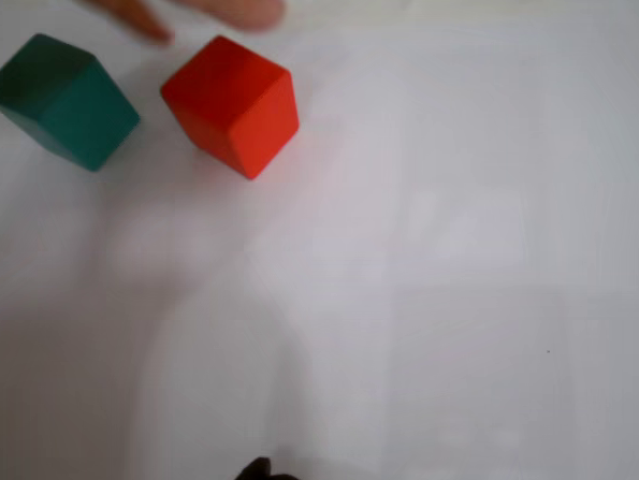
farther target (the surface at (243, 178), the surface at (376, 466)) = the surface at (243, 178)
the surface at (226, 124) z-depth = 14.7 cm
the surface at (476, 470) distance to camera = 12.5 cm
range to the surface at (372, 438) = 13.2 cm
